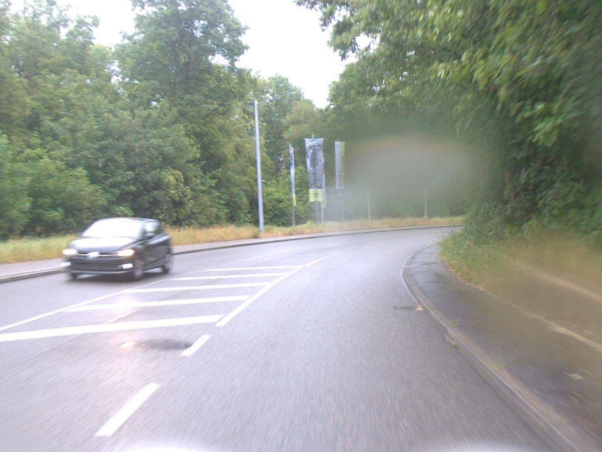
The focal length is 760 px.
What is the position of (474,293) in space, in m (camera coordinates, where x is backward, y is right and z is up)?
(-14.57, 3.34, -1.23)

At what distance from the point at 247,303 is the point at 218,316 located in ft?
6.98

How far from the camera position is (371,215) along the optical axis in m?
77.5

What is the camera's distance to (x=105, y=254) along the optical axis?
1850 cm

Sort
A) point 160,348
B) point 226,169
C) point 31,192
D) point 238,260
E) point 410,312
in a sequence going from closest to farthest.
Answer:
1. point 160,348
2. point 410,312
3. point 238,260
4. point 31,192
5. point 226,169

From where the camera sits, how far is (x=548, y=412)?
18.8ft

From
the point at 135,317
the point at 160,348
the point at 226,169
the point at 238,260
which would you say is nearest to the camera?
the point at 160,348

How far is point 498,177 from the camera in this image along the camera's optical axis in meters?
21.6

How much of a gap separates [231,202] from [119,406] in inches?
2007

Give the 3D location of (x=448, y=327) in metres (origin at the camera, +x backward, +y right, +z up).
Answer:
(-10.53, 2.06, -1.34)

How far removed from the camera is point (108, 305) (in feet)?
42.6

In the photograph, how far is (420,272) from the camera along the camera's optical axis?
20.4 metres

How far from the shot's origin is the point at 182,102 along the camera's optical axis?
5120cm

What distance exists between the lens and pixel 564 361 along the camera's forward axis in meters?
7.61

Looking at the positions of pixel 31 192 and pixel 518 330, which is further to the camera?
pixel 31 192

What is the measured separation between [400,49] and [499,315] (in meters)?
5.25

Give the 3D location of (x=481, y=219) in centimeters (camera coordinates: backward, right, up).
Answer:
(-2580, 615, 22)

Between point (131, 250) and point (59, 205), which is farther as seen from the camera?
point (59, 205)

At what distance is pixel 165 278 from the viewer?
1900 centimetres

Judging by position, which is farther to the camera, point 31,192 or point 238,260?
point 31,192

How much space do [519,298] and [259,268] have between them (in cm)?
1187

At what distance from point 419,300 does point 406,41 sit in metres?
4.73

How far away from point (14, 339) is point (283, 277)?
35.9 ft
